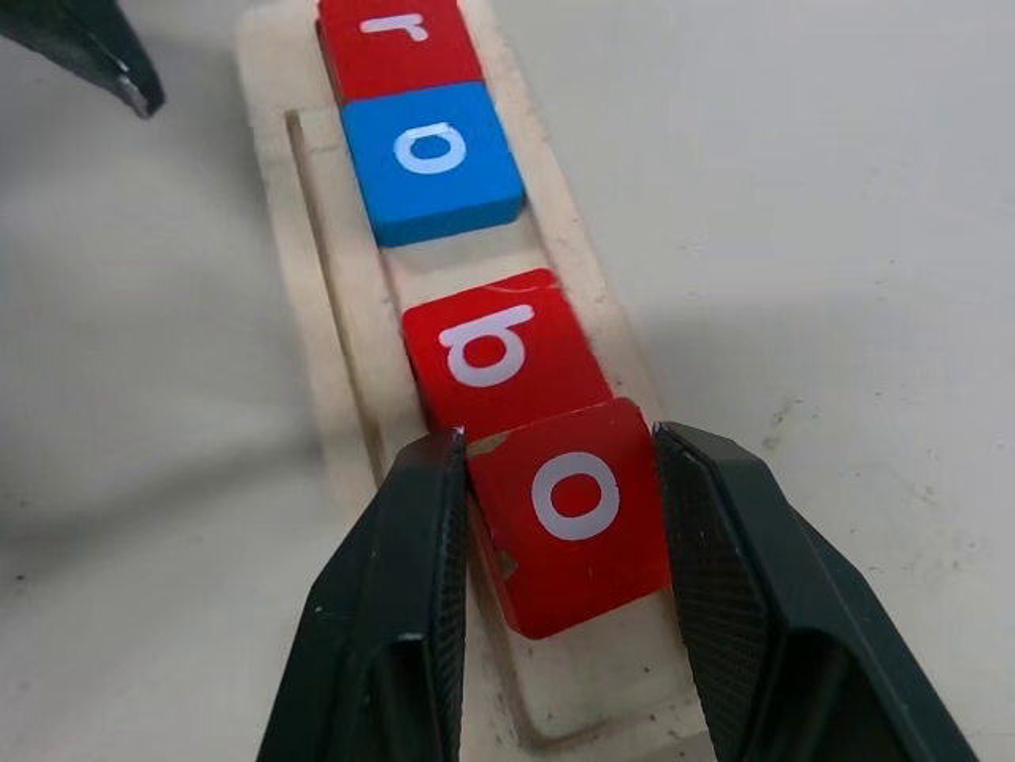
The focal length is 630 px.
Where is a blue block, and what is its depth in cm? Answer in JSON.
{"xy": [438, 175], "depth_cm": 12.5}
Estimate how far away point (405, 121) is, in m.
0.129
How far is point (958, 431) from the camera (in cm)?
12.4
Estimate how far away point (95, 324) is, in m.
0.118
